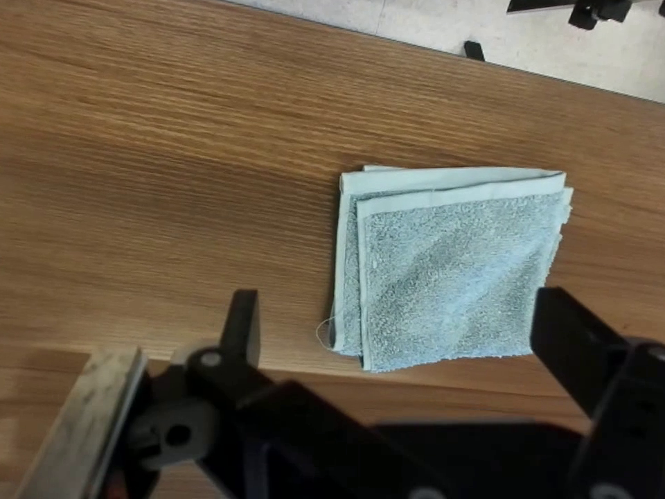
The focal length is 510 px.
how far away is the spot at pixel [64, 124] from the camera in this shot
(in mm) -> 337 millimeters.
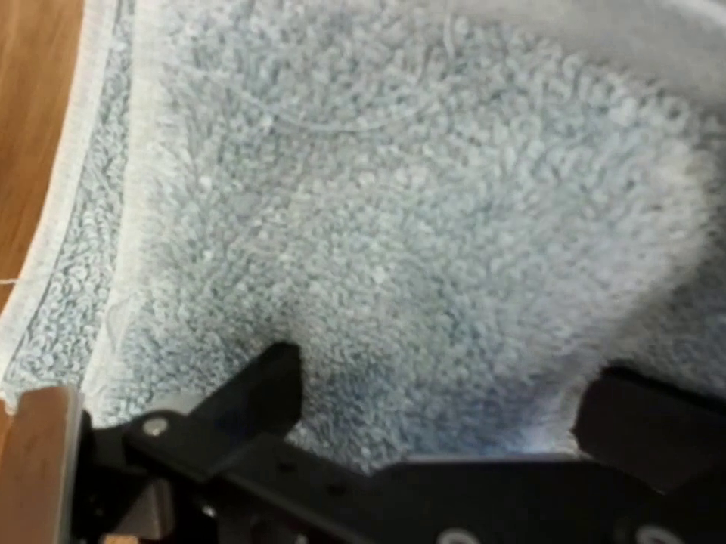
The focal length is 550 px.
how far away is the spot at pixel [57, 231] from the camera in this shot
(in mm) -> 136 millimeters.
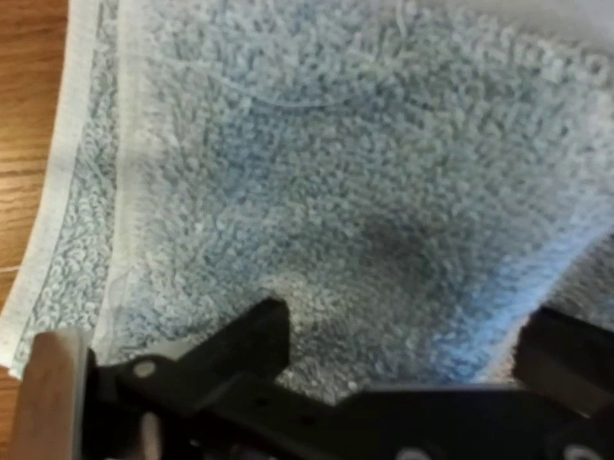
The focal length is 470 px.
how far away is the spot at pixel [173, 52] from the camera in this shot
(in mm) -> 120 millimeters.
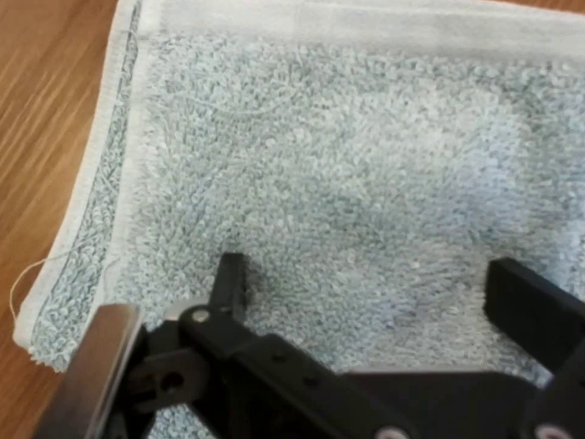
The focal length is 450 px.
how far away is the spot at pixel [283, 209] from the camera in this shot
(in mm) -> 161 millimeters.
